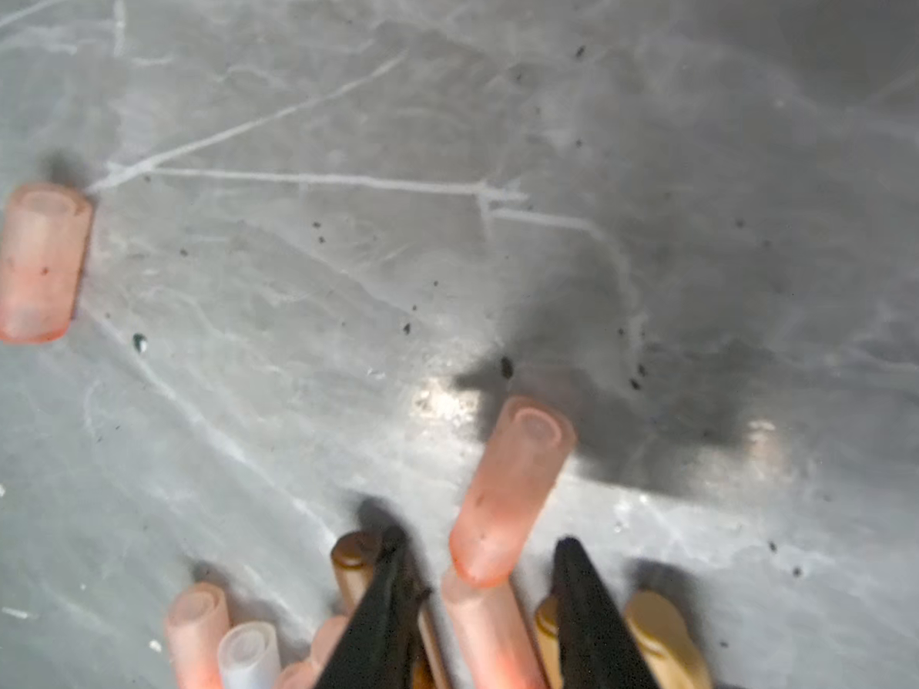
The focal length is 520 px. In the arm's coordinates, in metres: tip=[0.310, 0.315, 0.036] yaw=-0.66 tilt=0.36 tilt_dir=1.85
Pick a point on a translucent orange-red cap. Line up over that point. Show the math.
Translucent orange-red cap: at (511, 488)
Going straight down, the gripper lands at: (484, 538)
Gap right in the picture: about 0.004 m
Gap up in the picture: about 0.009 m
Picture right, in the arm's axes = (cos(yaw), sin(yaw)) = (cos(-0.66), sin(-0.66)) = (0.790, -0.613)
Picture up, in the arm's axes = (-sin(yaw), cos(yaw)) = (0.613, 0.790)
Move = gap right * picture right + gap up * picture up = 0.004 * (0.790, -0.613) + 0.009 * (0.613, 0.790) = (0.009, 0.005) m
Target = tip + move = (0.310, 0.315) + (0.009, 0.005) = (0.319, 0.320) m
Length of the move = sqrt(0.009^2 + 0.005^2) = 0.010 m
Lined up before moving (within 0.02 m)? 0.010 < 0.02, so yes
